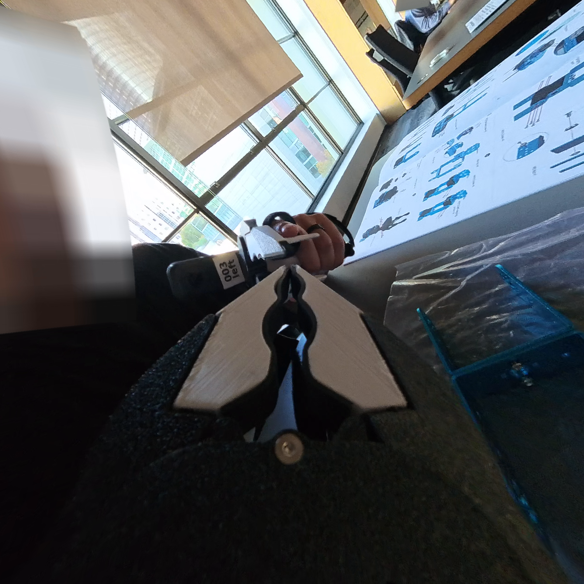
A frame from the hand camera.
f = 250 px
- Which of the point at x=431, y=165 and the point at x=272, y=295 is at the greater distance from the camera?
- the point at x=431, y=165
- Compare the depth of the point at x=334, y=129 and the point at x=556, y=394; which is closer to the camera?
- the point at x=556, y=394
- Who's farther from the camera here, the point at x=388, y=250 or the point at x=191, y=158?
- the point at x=191, y=158
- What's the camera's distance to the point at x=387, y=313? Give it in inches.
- 9.2 inches
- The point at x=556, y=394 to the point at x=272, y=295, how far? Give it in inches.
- 5.6 inches
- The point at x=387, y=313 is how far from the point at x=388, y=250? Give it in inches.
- 4.1 inches
